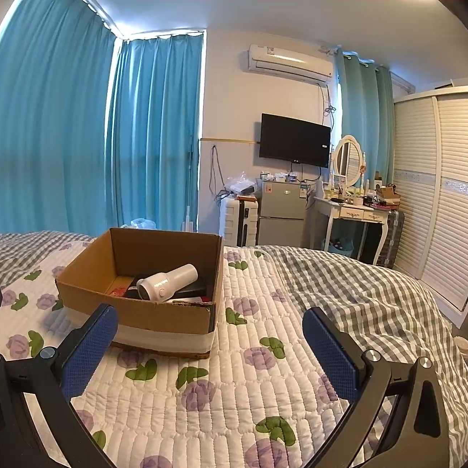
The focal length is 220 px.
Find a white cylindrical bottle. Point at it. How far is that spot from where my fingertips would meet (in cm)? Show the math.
Where the fingertips would meet: pixel (212, 302), depth ≈ 12.9 cm
White cylindrical bottle: pixel (168, 283), depth ≈ 34.2 cm
Forward = object depth − fingertip depth = 34.2 − 12.9 = 21.3 cm
Right of the fingertips ≈ -6.7 cm
Down from the fingertips ≈ 2.9 cm
Distance = √(forward² + right² + down²) = √(21.3² + (-6.7)² + 2.9²) = 22.5 cm
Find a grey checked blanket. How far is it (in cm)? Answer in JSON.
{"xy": [355, 284], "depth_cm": 34.5}
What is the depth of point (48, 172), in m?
1.067
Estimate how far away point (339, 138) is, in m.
1.756
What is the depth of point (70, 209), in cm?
137.8
